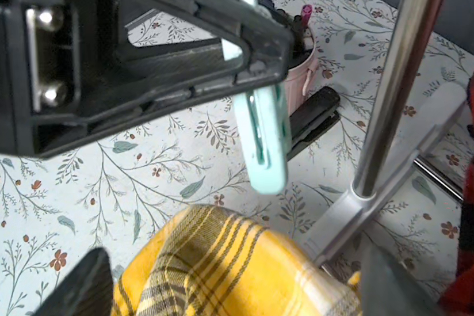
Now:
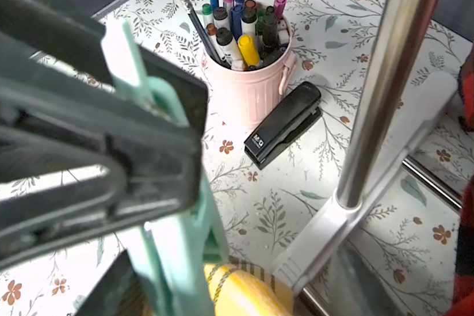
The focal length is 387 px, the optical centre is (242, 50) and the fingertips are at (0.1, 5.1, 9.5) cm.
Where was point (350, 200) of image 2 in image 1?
[365, 188]
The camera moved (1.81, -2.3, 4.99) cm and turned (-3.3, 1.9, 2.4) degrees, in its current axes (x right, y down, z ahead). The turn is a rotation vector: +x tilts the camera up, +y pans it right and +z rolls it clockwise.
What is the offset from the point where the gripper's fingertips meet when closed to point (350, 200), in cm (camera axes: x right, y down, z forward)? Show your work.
Match in image 1: (365, 188)
Lens distortion: small
Corrected for the turn = (365, 188) rotated by (3.3, -1.9, -2.4) degrees = (354, 157)
Disparity in y = 157 − 200 = -43 px
Pixels from centre = 157 − 50 = 107 px
Depth = (focal length × move down − pixels from centre × move ahead) ÷ disparity = (387 × (-2.3) − 107 × 4.99) ÷ (-43) = (-890.1 − 533.93) ÷ (-43) = -1424.03 ÷ (-43) = 33.1 cm
Right of the camera ≈ 9.2 cm
Down from the camera ≈ 11.9 cm
Offset = (right, down, depth) − fingertips = (9.2, 11.9, 33.1) − (0.1, 5.1, 9.5) = (9.1, 6.8, 23.6) cm
Would closing now pinch that exact spot? no
